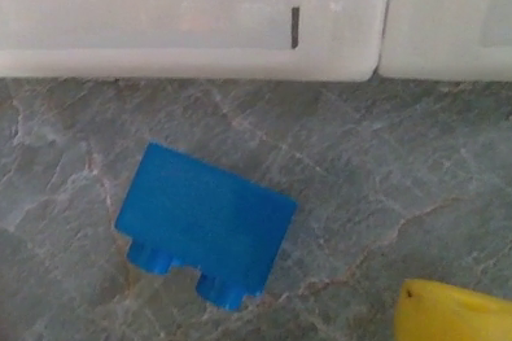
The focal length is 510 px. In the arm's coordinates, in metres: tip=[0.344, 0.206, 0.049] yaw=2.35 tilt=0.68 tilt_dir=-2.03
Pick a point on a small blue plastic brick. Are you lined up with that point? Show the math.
Small blue plastic brick: pixel (208, 224)
Where the gripper would land if lowered vertically: (194, 301)
Offset right in the image ~ 0.002 m
Offset up in the image ~ 0.015 m
Image right, in the arm's axes = (cos(yaw), sin(yaw)) = (cos(2.35), sin(2.35)) = (-0.703, 0.711)
Image up, in the arm's axes = (-sin(yaw), cos(yaw)) = (-0.711, -0.703)
Move = offset right * image right + offset up * image up = 0.002 * (-0.703, 0.711) + 0.015 * (-0.711, -0.703) = (-0.012, -0.009) m
Target = tip + move = (0.344, 0.206) + (-0.012, -0.009) = (0.332, 0.197) m
Distance to move = sqrt((-0.012)**2 + (-0.009)**2) = 0.015 m
Lined up (within 0.02 m)? 0.015 < 0.02, so yes
